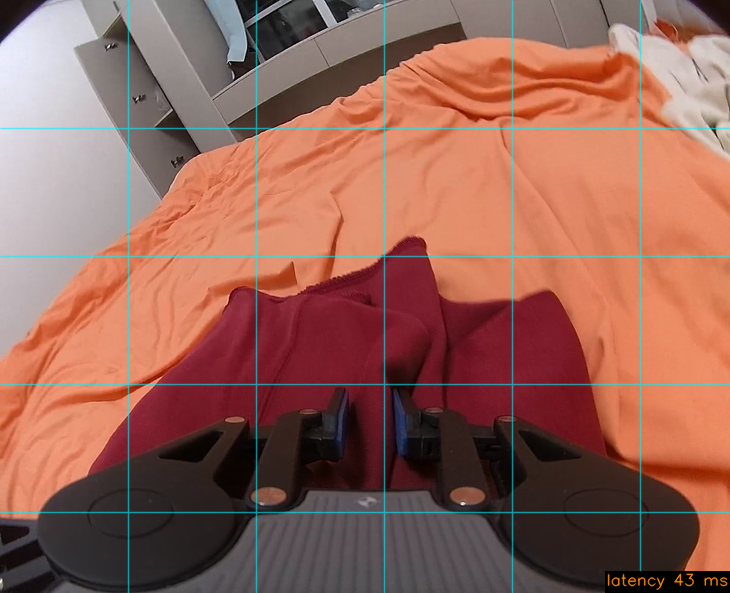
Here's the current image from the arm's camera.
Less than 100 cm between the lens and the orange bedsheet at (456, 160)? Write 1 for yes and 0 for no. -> 1
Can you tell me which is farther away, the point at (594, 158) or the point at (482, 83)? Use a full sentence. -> Of the point at (594, 158) and the point at (482, 83), the one farther from the camera is the point at (482, 83).
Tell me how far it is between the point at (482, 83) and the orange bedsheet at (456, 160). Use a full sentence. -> A straight line from the point at (482, 83) to the orange bedsheet at (456, 160) would be 29.4 cm long.
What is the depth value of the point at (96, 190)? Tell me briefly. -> The point at (96, 190) sits 132.4 cm from the camera.
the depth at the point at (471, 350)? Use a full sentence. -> Along the camera's viewing axis, the point at (471, 350) is 16.7 cm out.
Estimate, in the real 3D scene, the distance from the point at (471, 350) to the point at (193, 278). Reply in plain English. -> Straight-line distance, the point at (471, 350) to the point at (193, 278): 51.6 cm.
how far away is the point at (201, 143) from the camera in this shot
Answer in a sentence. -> The distance from the camera to the point at (201, 143) comes out to 166.7 cm.
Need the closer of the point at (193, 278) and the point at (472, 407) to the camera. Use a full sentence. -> For the point at (193, 278) versus the point at (472, 407), closer to the camera is the point at (472, 407).
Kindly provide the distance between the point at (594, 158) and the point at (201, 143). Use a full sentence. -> distance from the point at (594, 158) to the point at (201, 143) is roughly 208.4 cm
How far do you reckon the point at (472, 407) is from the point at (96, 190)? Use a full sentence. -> The 3D distance between the point at (472, 407) and the point at (96, 190) comes to 209.7 cm.
